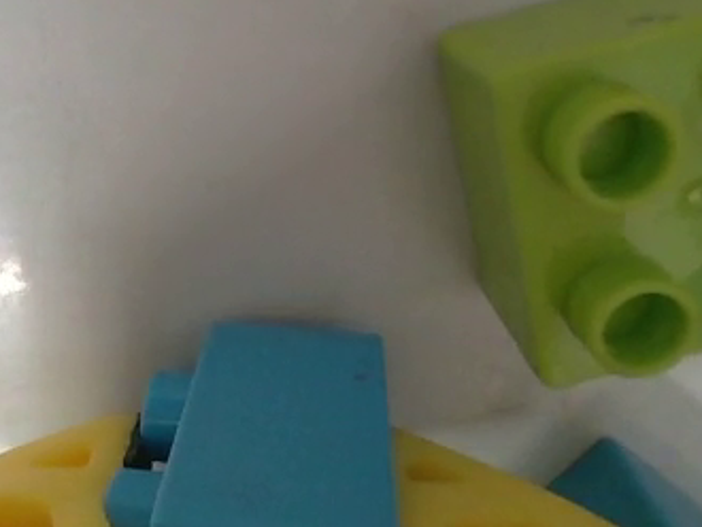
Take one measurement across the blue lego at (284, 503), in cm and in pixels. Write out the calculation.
Actual size: about 2.5 cm
Endpoints: (107, 503), (396, 503)
Size in pixels = 396 - 107 = 289 px
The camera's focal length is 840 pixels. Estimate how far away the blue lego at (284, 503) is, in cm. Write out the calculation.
Depth = focal length * actual size / size in pixels = 840 * 2.5 / 289 = 7.3 cm
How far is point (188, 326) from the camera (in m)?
0.10
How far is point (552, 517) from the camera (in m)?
0.07
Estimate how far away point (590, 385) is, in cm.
10.2
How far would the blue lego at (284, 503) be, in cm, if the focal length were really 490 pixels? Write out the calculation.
Depth = focal length * actual size / size in pixels = 490 * 2.5 / 289 = 4.2 cm
